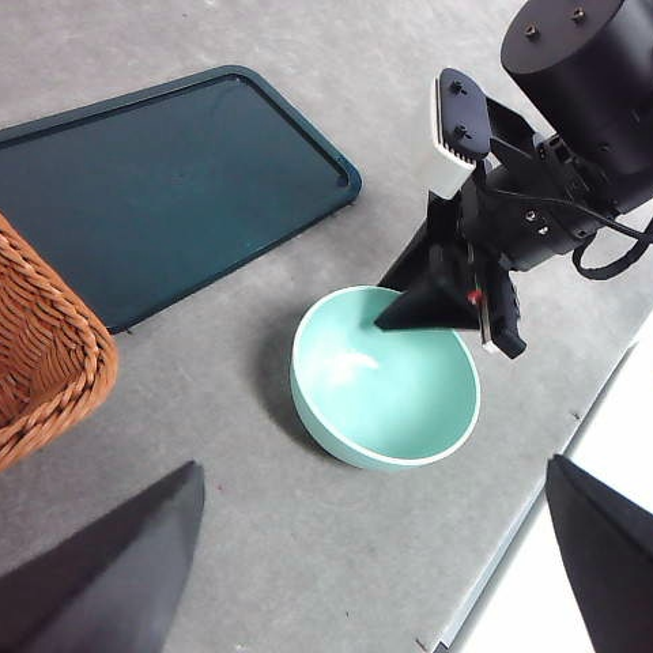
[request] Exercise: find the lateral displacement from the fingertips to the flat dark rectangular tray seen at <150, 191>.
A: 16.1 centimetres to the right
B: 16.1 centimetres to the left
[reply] B
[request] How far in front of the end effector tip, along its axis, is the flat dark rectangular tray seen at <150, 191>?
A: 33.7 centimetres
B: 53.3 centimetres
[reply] A
